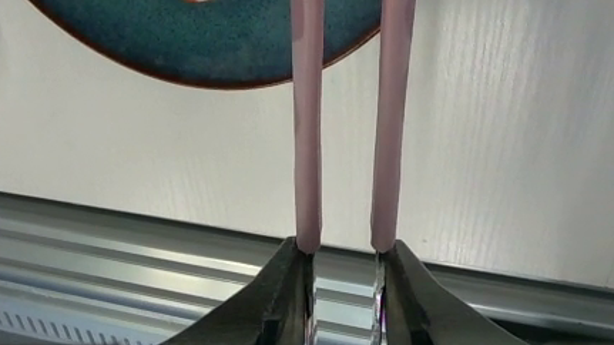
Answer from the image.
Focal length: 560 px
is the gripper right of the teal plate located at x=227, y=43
Yes
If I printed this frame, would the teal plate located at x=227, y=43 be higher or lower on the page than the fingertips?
Higher
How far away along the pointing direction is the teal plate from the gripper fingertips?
4.6 inches
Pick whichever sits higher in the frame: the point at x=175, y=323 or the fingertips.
The fingertips
